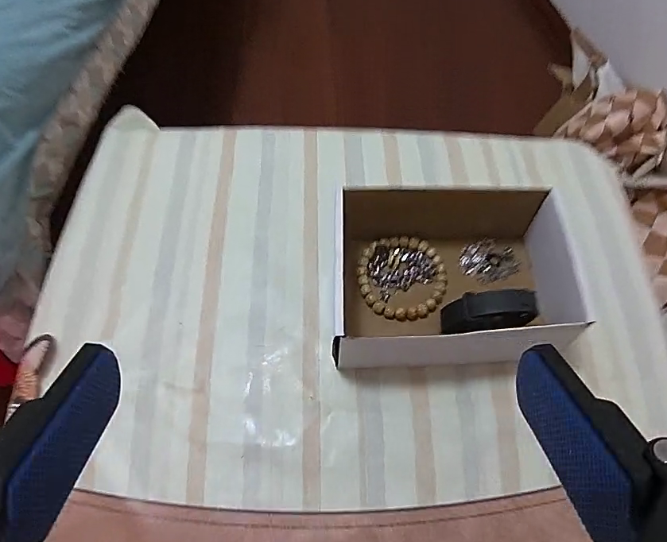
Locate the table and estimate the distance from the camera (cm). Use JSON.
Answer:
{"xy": [217, 239], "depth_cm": 42.3}

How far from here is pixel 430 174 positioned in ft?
1.51

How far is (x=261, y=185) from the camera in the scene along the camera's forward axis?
1.484ft

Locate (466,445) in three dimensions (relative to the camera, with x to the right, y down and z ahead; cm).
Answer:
(9.8, 13.2, 34.0)

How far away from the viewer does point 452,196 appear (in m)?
0.37

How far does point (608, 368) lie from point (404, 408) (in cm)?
18.1

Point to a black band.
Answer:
[491,311]

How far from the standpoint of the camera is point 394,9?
1.37 metres

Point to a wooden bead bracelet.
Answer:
[366,288]

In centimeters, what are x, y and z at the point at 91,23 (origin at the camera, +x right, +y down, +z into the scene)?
(-31.0, -30.8, 50.9)

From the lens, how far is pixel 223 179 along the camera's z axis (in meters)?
0.46

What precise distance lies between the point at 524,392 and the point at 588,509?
3.8 cm

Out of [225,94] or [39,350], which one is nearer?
[39,350]

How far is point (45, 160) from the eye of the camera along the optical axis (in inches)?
19.21

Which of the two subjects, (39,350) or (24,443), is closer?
(24,443)

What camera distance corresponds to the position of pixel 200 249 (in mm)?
418

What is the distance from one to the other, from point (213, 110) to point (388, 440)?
3.266 ft

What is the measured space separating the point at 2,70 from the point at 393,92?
966 millimetres

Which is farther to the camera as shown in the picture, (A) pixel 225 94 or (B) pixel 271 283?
(A) pixel 225 94

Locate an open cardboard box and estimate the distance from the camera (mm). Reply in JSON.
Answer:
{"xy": [559, 251], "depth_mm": 356}

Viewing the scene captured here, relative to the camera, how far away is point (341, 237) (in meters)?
0.34
